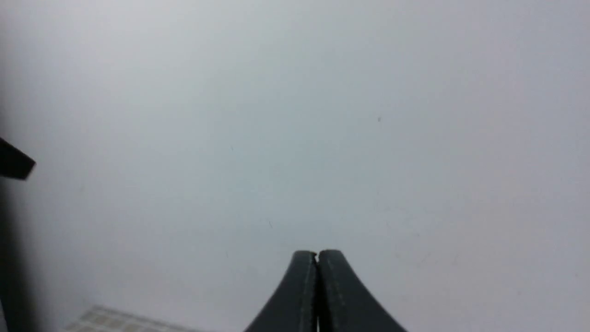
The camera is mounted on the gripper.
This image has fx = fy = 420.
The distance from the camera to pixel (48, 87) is 64.5 cm.
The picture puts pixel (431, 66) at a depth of 46.5 cm.
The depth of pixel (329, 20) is 48.4 cm.
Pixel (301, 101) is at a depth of 53.1 cm.
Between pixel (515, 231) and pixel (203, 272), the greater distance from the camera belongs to pixel (203, 272).
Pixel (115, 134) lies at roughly 63.6 cm from the camera.
